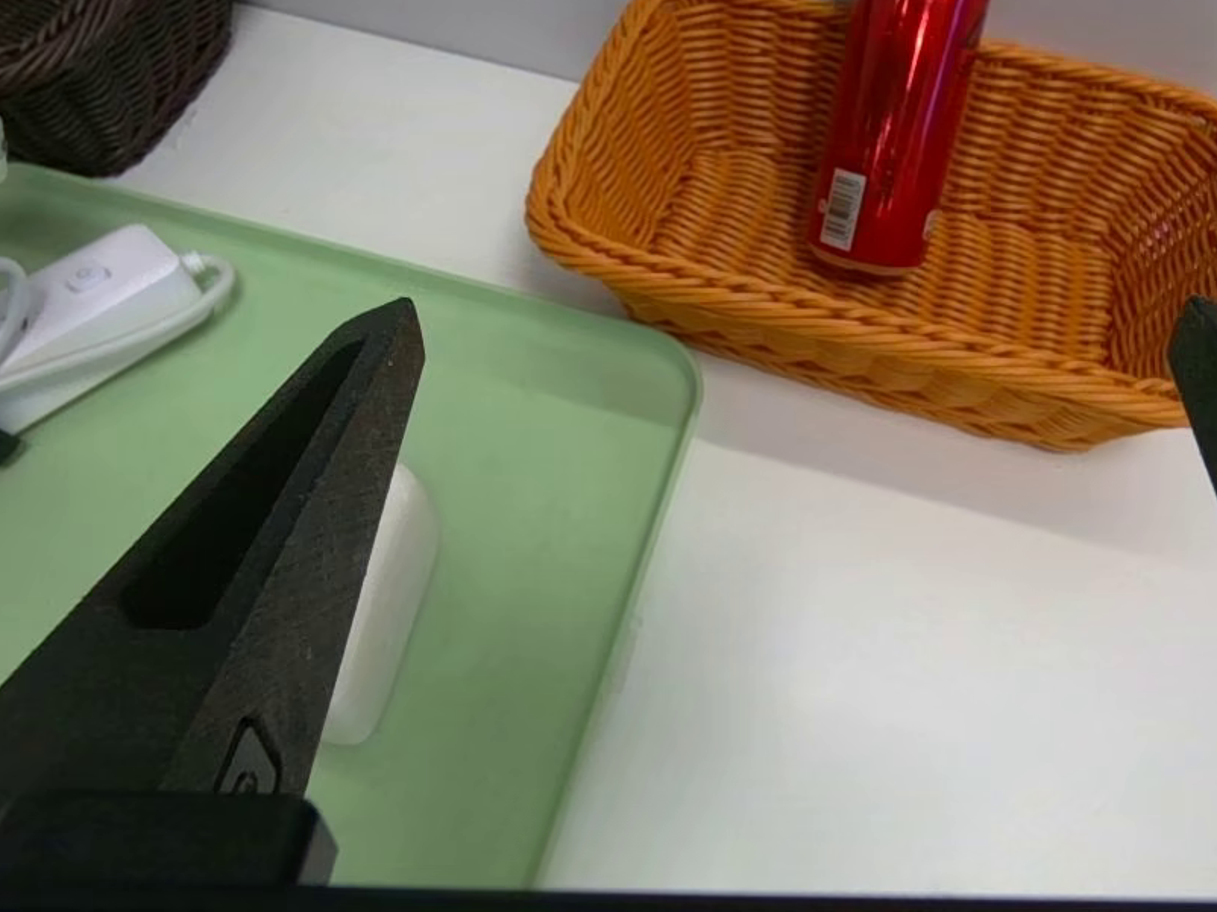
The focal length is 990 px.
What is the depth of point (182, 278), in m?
0.426
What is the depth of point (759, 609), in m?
0.389
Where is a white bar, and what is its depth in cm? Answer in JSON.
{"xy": [384, 609], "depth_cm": 35.0}
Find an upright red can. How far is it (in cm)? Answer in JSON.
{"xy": [899, 91], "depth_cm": 42.0}
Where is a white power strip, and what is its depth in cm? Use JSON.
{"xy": [84, 290], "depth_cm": 41.2}
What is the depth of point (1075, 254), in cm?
49.9
